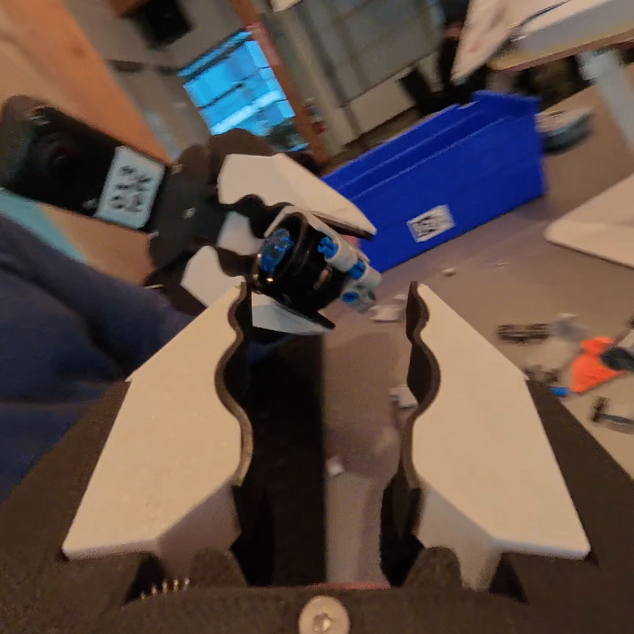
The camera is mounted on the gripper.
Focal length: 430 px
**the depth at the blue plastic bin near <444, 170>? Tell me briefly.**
That's 46.3 centimeters.

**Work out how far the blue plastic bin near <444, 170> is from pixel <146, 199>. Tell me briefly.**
About 32.6 centimeters, straight-line.

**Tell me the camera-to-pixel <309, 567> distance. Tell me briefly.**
Around 23.6 centimeters.

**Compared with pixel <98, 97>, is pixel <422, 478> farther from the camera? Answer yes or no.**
No

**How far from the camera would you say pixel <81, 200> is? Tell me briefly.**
The depth is 22.5 centimeters.

